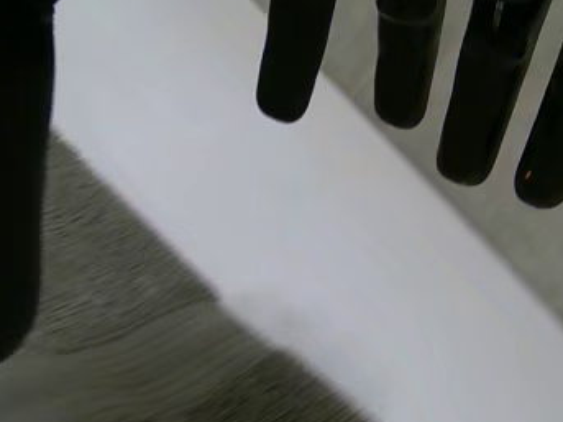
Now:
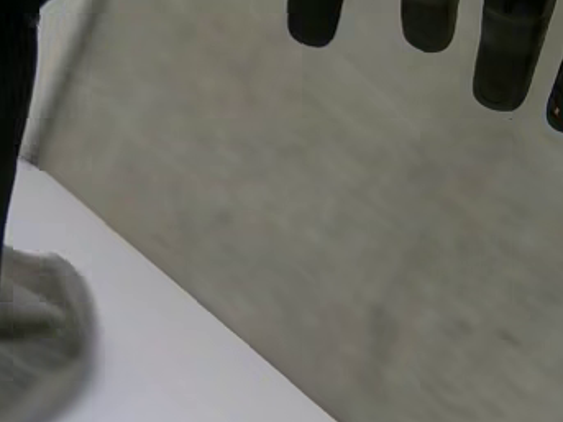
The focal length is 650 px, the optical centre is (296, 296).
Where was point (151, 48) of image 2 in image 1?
out of view
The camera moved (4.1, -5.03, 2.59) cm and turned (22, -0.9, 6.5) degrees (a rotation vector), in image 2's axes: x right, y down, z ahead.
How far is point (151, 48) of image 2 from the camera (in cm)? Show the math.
In image 1: out of view, so can't triangulate
Depth ≈ 82.5 cm
